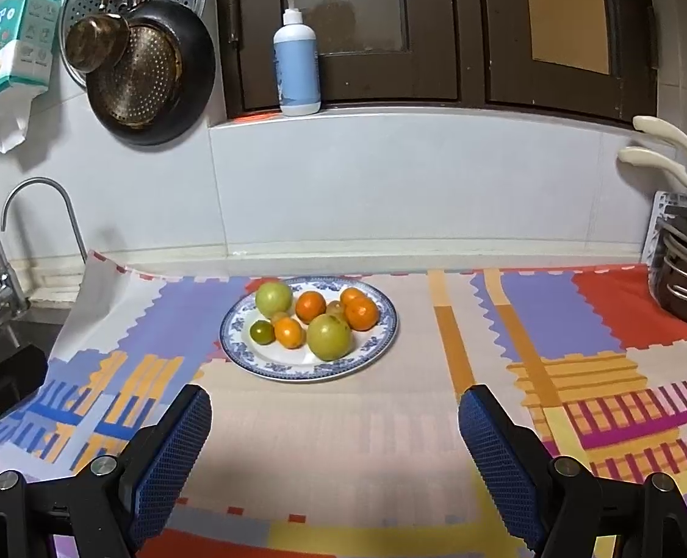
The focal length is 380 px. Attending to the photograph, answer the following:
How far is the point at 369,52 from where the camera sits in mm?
490

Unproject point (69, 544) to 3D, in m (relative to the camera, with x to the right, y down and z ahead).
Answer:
(-0.225, 0.220, 0.187)

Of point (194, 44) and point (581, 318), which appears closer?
point (194, 44)

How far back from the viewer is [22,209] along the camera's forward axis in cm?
56.3

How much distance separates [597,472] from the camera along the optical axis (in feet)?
0.783

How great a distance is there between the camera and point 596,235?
519mm

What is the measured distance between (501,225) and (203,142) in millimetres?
460

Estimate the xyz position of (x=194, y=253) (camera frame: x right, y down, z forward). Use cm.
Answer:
(-24.4, -4.2, 58.5)

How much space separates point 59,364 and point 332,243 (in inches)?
18.18

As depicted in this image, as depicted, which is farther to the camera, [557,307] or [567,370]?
[557,307]

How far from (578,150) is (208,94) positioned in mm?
544

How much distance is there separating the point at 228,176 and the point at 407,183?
261mm

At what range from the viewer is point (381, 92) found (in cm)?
51.4

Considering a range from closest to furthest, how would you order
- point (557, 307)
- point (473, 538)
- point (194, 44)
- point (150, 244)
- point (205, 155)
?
1. point (473, 538)
2. point (194, 44)
3. point (557, 307)
4. point (205, 155)
5. point (150, 244)

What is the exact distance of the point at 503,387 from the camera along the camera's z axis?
1.152 ft

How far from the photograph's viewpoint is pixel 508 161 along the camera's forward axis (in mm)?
483

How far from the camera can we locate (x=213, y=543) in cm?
21.7

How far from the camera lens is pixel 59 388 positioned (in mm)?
359

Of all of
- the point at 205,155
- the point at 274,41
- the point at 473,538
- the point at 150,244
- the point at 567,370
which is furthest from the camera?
the point at 150,244

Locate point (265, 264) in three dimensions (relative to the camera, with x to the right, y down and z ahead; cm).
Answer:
(-12.1, -2.2, 57.2)

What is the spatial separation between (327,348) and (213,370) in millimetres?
134

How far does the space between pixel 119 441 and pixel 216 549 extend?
16.0 cm
